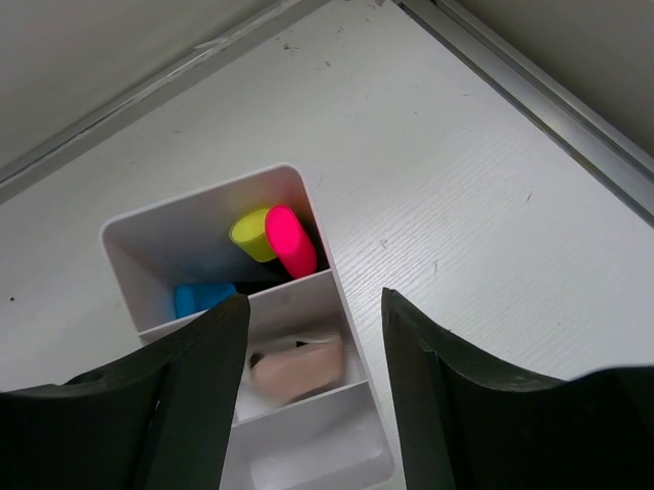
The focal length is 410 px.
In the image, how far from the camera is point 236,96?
1.195ft

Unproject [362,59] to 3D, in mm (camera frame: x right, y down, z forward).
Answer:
(30, -172, 366)

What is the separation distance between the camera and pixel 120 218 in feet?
0.581

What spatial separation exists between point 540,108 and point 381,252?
19.1cm

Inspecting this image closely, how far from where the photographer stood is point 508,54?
1.197ft

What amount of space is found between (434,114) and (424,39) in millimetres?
84

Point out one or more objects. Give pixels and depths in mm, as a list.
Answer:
- white plastic compartment box (194, 239): 206 mm
- yellow-capped marker (250, 234): 200 mm
- pink-capped marker (288, 239): 175 mm

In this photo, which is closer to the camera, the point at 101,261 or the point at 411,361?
the point at 411,361

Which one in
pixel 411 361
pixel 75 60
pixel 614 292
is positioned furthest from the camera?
pixel 75 60

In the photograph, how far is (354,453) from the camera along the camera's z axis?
259 mm

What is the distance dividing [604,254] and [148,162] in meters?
0.369

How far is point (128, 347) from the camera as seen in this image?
29.5cm

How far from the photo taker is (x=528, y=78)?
1.162 ft

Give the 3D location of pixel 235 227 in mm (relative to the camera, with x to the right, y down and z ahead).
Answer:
(-47, -10, 202)

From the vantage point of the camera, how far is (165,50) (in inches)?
15.26

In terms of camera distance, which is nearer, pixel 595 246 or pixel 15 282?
pixel 595 246

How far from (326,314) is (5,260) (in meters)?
0.277

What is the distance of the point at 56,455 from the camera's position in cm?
5.1
